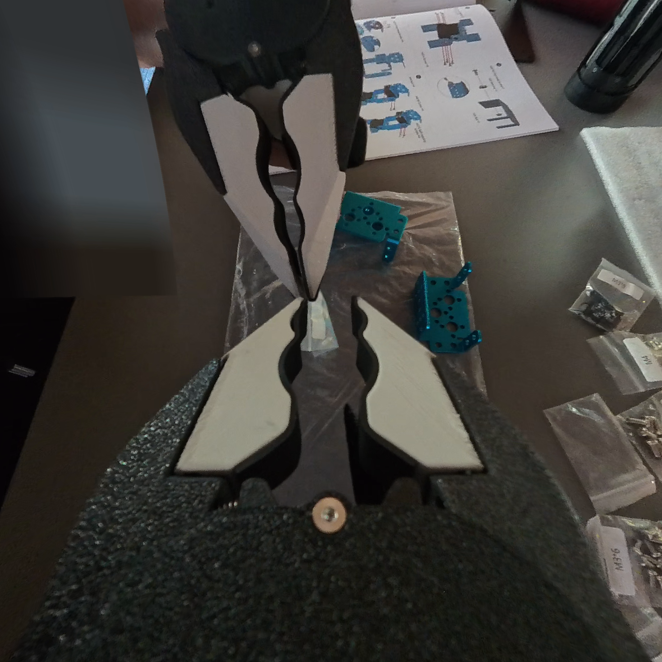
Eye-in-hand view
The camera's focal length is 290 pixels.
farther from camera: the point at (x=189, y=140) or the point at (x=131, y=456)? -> It would be the point at (x=189, y=140).
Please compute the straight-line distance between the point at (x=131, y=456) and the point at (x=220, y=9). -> It comes to 175 mm.
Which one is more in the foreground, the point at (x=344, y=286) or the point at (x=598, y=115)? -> The closer one is the point at (x=344, y=286).
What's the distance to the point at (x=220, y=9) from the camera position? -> The camera is 123 mm from the point at (x=220, y=9).
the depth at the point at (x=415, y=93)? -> 292 mm.
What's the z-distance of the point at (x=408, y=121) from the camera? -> Maybe 279 mm.
